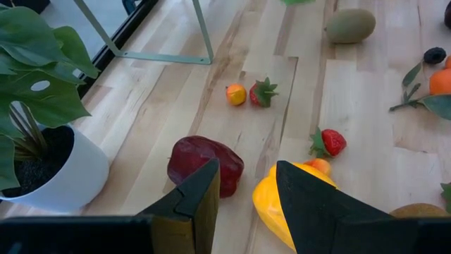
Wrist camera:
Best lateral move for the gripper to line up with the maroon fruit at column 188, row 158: left.
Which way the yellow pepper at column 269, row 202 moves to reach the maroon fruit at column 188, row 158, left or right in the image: left.
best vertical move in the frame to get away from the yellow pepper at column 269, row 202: up
